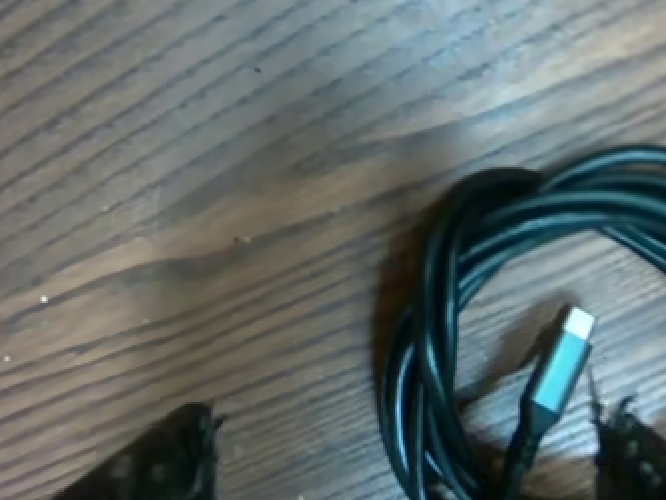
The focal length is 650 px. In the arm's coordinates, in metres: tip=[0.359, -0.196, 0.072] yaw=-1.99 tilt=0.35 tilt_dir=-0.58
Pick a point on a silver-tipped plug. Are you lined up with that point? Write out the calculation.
Silver-tipped plug: pixel (569, 335)
Spot straight below the gripper: (397, 317)
Offset right in the picture ≈ 0.044 m
Offset up in the picture ≈ -0.006 m
Picture right, in the arm's axes = (cos(yaw), sin(yaw)) = (cos(-1.99), sin(-1.99)) = (-0.407, -0.913)
Picture up, in the arm's axes = (-sin(yaw), cos(yaw)) = (0.913, -0.407)
Move = offset right · picture right + offset up · picture up = 0.044 · (-0.407, -0.913) + (-0.006) · (0.913, -0.407) = (-0.023, -0.038) m
Target = tip + move = (0.359, -0.196) + (-0.023, -0.038) = (0.336, -0.234) m
Length of the move = √((-0.023)² + (-0.038)²) = 0.044 m
Lined up (within 0.02 m)? 0.044 ≥ 0.02, so no
